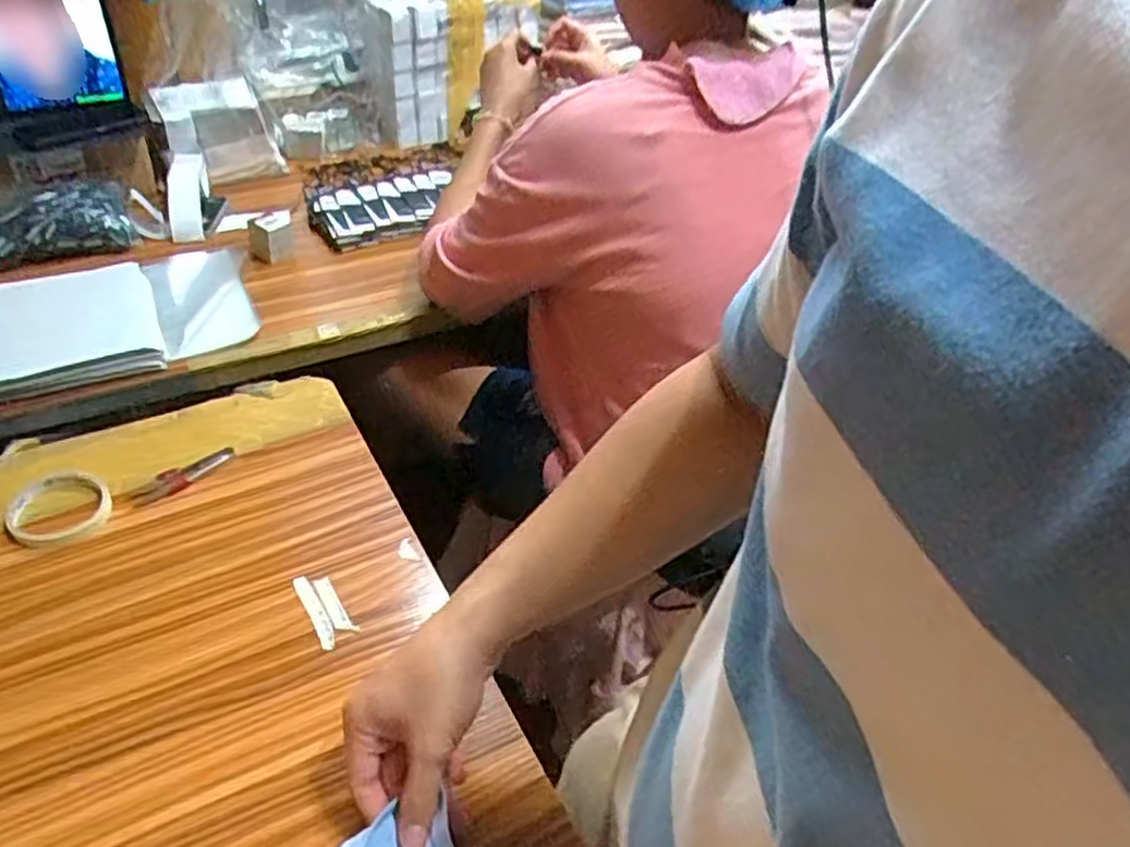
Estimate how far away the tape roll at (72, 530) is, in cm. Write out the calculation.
Endpoints: (3, 526), (111, 494)
Actual span ≈ 10.1 cm
Span in pixels = √((111 − 3)² + (526 − 494)²) = 113 px
Focal length ≈ 760 px
Distance from the camera = focal length × actual span / span in pixels = 760 × 10.1 / 113 = 67.9 cm
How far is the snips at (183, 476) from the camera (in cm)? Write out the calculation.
Endpoints: (129, 497), (236, 454)
Actual span ≈ 11.0 cm
Span in pixels = √((236 − 129)² + (497 − 454)²) = 115 px
Distance from the camera = focal length × actual span / span in pixels = 760 × 11.0 / 115 = 72.7 cm
